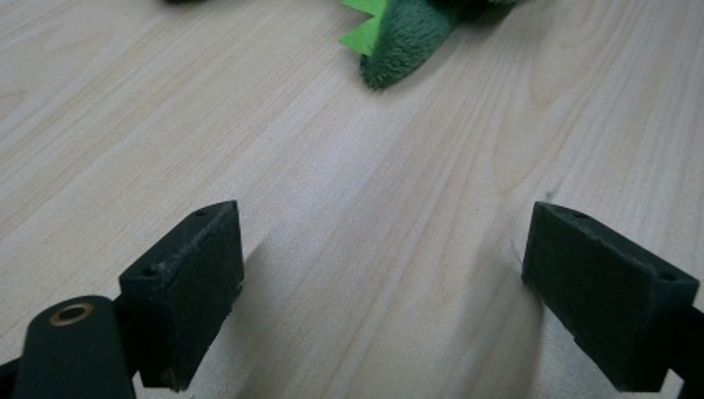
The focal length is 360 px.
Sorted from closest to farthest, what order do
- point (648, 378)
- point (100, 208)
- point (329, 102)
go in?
point (648, 378)
point (100, 208)
point (329, 102)

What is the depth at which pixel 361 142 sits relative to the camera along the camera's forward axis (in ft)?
0.412

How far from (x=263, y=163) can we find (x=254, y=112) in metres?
0.023

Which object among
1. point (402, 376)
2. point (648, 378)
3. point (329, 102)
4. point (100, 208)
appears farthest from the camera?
point (329, 102)

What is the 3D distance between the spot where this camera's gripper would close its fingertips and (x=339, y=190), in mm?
18

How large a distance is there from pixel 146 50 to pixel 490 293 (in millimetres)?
158

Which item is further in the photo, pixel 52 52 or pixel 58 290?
pixel 52 52

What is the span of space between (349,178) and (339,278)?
0.033 m

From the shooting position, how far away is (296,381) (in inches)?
3.59

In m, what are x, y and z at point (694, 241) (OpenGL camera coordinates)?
(0.103, -0.013, -0.108)

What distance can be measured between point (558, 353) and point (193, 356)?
8.9cm

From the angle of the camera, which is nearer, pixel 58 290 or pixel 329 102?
pixel 58 290

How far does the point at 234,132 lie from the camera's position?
0.419ft

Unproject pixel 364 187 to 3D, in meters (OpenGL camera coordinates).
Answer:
(0.004, 0.004, -0.117)

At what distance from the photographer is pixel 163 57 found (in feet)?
0.477

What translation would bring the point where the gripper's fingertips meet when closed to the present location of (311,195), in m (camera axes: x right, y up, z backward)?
(-0.023, 0.009, -0.002)

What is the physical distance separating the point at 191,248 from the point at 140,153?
0.075 m

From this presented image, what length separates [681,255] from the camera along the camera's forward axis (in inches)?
4.18

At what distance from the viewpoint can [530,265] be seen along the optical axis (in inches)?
3.83

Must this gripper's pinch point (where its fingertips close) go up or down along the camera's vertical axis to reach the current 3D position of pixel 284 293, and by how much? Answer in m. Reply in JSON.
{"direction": "down", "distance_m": 0.019}

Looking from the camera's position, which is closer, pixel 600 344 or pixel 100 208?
pixel 600 344

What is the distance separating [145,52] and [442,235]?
138mm

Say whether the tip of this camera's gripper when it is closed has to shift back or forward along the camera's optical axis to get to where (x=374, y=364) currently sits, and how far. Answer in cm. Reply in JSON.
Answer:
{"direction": "back", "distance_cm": 2.1}

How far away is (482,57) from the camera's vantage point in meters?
0.145

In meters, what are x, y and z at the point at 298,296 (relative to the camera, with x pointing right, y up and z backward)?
(-0.015, -0.027, -0.101)

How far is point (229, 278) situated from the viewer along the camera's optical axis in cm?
8.3

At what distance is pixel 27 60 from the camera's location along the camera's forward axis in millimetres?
144
